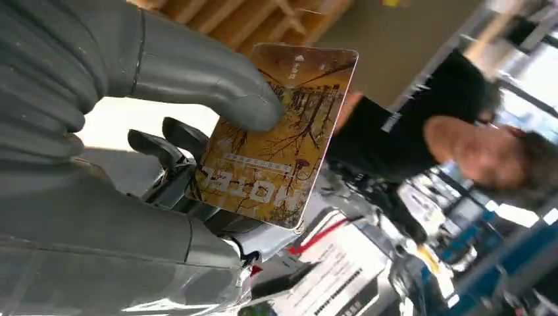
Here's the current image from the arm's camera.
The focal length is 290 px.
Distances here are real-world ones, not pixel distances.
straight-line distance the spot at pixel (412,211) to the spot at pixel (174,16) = 93 in
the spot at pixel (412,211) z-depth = 88 in
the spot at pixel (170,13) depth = 10 in
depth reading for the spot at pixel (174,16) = 10 in
